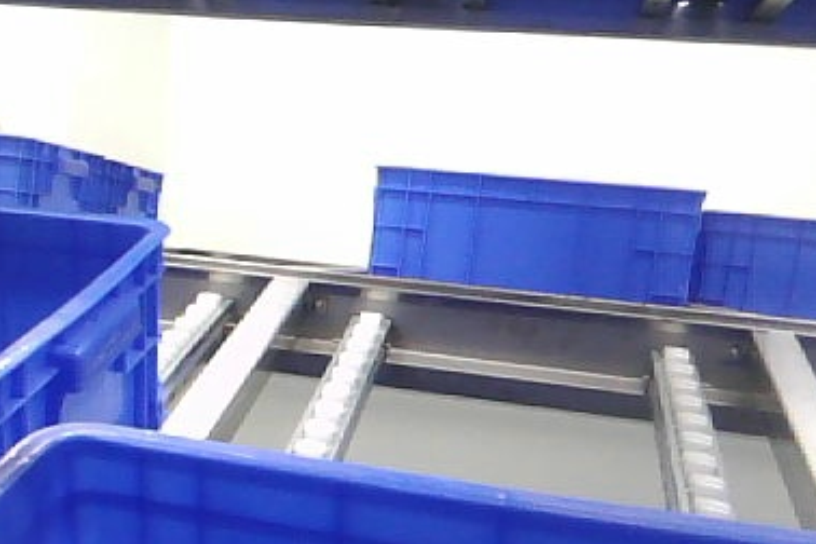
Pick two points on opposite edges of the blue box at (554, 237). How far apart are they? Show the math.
Real span ≈ 36.3 cm
Endpoints: (373, 222), (694, 249)
Apparent span = √((694 - 373)² + (249 - 222)²) = 322 px
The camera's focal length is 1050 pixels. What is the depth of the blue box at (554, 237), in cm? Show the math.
Distance from the camera = focal length · real span / apparent span = 1050 · 36.3 / 322 = 118.4 cm
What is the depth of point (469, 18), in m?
1.72
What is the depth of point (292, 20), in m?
1.78
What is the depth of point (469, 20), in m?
1.72
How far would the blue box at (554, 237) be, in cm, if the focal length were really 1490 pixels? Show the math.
Distance from the camera = focal length · real span / apparent span = 1490 · 36.3 / 322 = 168.0 cm
